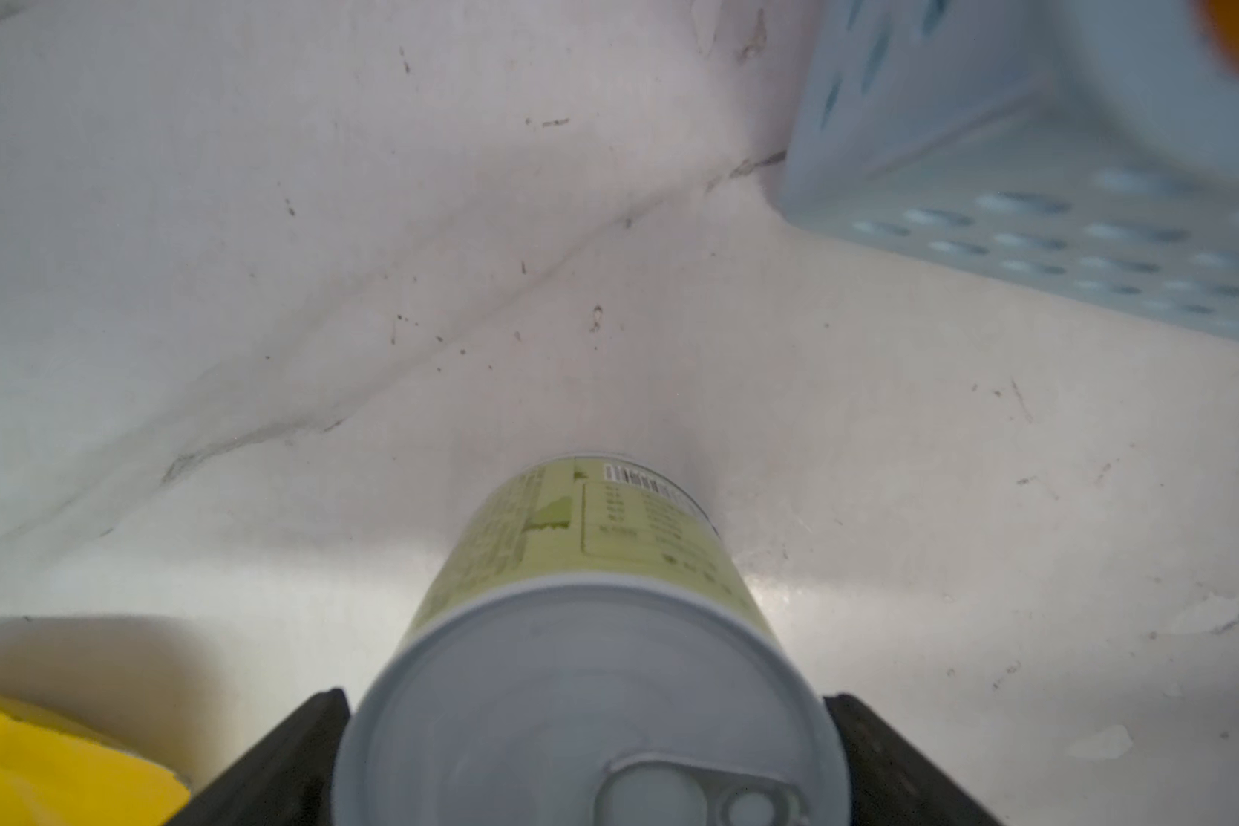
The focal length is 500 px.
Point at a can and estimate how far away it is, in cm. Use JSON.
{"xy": [593, 737], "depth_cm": 7.1}
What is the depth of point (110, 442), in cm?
12.4
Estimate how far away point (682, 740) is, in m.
0.071
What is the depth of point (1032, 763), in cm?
14.4
